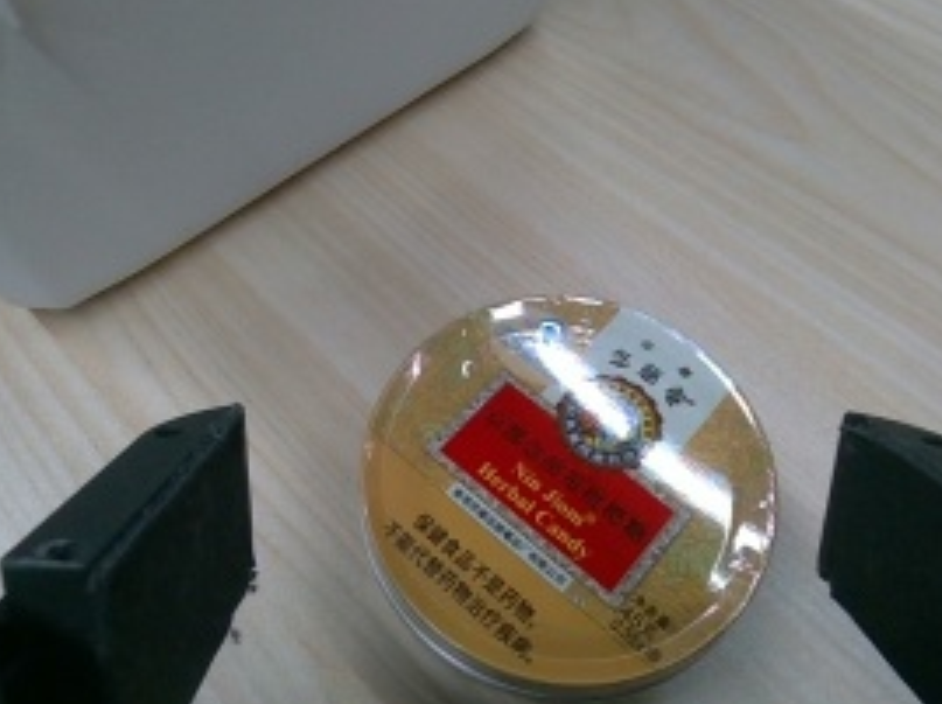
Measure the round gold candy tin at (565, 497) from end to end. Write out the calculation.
Physical size ≈ 6.5 cm
Edge pixels: (365, 497), (772, 497)
Size in pixels = 772 − 365 = 407 px
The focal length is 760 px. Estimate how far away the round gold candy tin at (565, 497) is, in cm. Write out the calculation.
Distance = focal length × physical size ÷ size in pixels = 760 × 6.5 ÷ 407 = 12.1 cm
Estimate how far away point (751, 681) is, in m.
0.135
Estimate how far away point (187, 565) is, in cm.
7.9
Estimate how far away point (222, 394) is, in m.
0.159
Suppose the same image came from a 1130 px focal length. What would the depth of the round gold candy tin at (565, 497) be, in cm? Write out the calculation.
Distance = focal length × physical size ÷ size in pixels = 1130 × 6.5 ÷ 407 = 18.0 cm
